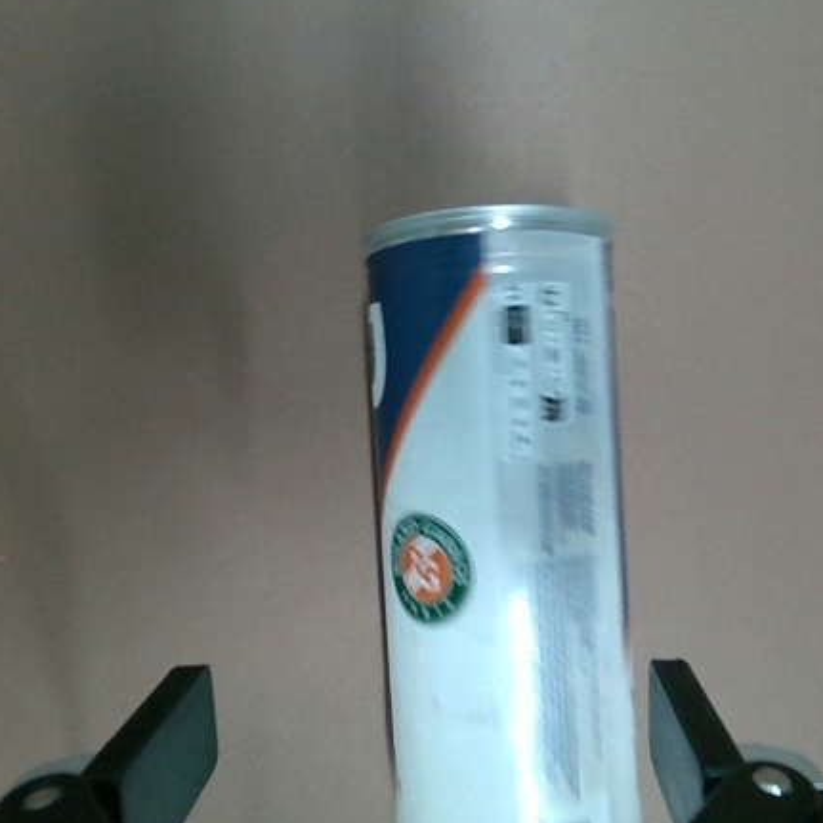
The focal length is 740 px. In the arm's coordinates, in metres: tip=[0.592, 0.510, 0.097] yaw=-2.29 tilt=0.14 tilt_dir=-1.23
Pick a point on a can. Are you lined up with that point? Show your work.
Can: pixel (499, 554)
Going straight down, the gripper lands at: (432, 647)
Gap right in the picture: about 0.016 m
Gap up in the picture: about 0.024 m
Picture right, in the arm's axes = (cos(yaw), sin(yaw)) = (cos(-2.29), sin(-2.29)) = (-0.659, -0.752)
Picture up, in the arm's axes = (-sin(yaw), cos(yaw)) = (0.752, -0.659)
Move = gap right * picture right + gap up * picture up = 0.016 * (-0.659, -0.752) + 0.024 * (0.752, -0.659) = (0.008, -0.028) m
Goal = tip + move = (0.592, 0.510) + (0.008, -0.028) = (0.600, 0.482) m
Distance to move = sqrt(0.008^2 + (-0.028)^2) = 0.029 m
Lined up (within 0.02 m)? 0.029 >= 0.02, so no
